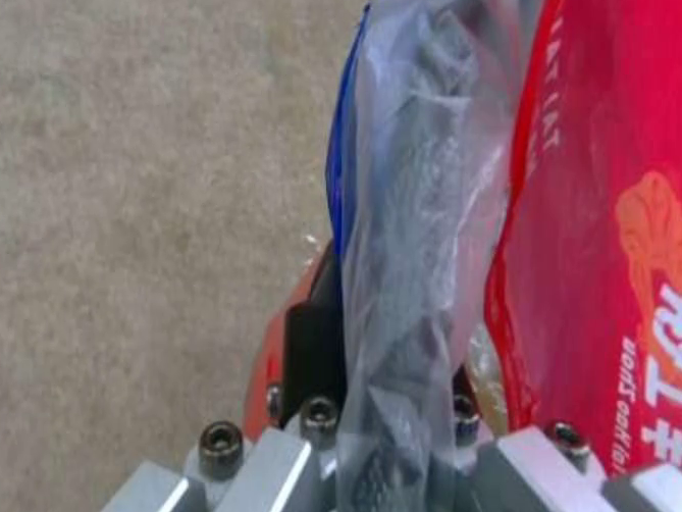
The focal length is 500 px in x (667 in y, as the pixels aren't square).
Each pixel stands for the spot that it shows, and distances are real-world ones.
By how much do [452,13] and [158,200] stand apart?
41.4 centimetres

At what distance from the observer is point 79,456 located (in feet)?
1.160

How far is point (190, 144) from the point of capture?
1.710ft

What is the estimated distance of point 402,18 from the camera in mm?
120

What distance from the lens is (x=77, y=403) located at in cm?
37.1

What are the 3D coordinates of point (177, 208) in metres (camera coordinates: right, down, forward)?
(-0.160, -0.034, 0.479)

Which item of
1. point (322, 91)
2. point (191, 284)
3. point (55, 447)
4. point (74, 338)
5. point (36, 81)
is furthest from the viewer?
point (322, 91)

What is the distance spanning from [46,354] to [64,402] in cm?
3.7

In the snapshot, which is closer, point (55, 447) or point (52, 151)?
point (55, 447)

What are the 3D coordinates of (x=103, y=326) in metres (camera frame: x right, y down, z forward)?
(-0.200, 0.045, 0.405)

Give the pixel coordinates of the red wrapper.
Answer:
(627, 213)

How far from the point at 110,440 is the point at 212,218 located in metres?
0.186

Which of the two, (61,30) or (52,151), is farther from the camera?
(61,30)

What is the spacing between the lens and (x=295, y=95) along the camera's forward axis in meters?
0.597

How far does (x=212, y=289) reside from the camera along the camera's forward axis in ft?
1.469

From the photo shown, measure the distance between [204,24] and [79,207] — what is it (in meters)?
0.257

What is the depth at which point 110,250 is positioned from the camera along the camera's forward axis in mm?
440

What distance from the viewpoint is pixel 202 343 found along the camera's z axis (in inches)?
16.57
